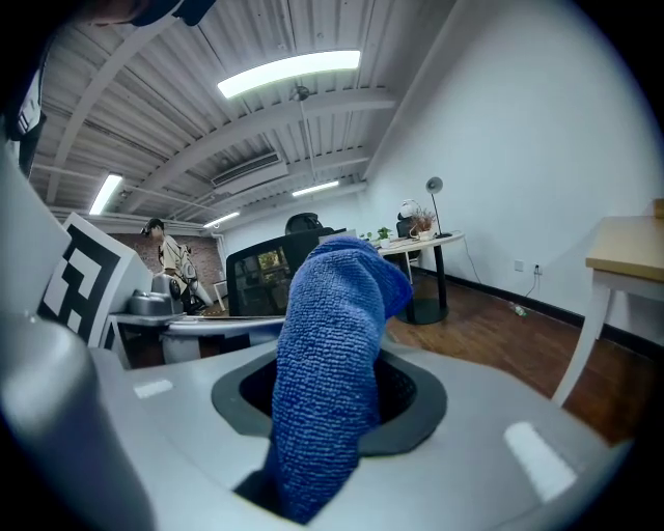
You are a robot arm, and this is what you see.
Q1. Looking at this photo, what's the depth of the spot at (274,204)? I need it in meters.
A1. about 4.63 metres

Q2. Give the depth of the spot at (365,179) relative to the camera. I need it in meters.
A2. about 4.34 metres

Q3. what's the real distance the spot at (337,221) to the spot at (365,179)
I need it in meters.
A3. about 1.54 metres

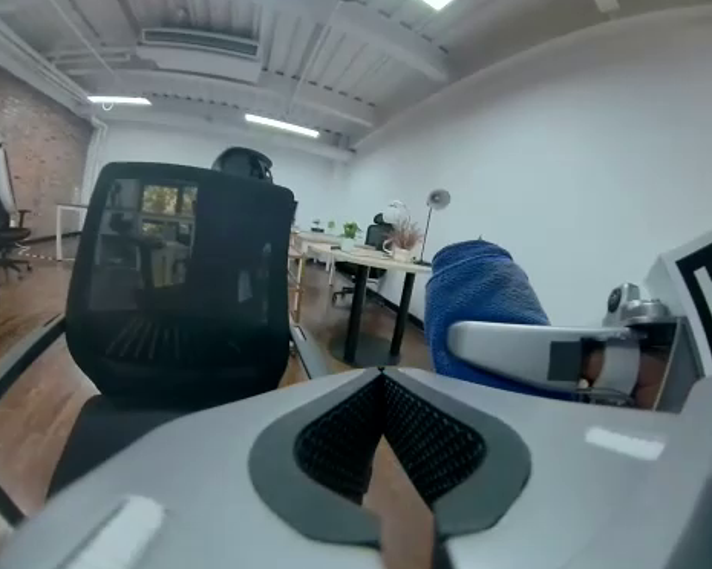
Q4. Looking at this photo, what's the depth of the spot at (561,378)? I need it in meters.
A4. about 0.08 metres

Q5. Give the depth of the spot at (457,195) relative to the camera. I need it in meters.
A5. about 1.97 metres

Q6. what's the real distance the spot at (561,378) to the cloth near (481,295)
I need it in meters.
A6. about 0.07 metres

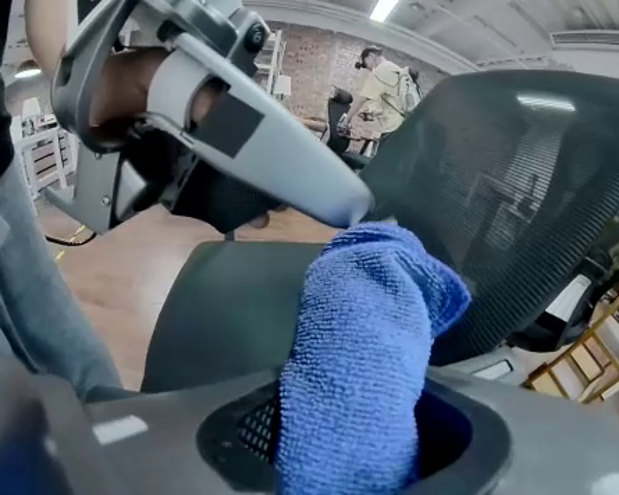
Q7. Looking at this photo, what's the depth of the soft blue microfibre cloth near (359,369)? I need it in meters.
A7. about 0.05 metres

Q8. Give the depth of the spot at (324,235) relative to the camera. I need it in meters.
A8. about 1.58 metres

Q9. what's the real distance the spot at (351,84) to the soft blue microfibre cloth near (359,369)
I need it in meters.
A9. about 4.37 metres

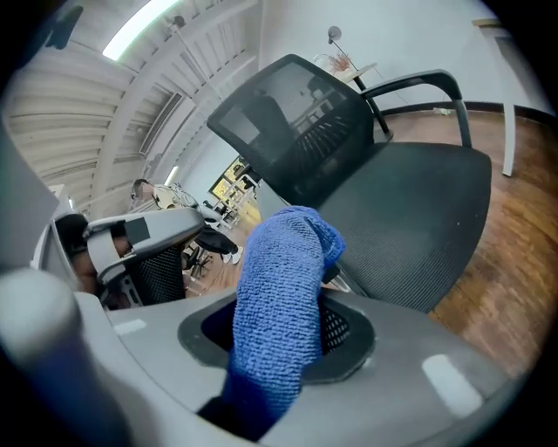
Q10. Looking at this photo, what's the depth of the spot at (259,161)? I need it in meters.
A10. about 0.40 metres

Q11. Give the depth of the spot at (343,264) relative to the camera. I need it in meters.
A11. about 0.27 metres

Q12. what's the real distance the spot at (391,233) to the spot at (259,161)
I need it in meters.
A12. about 0.40 metres

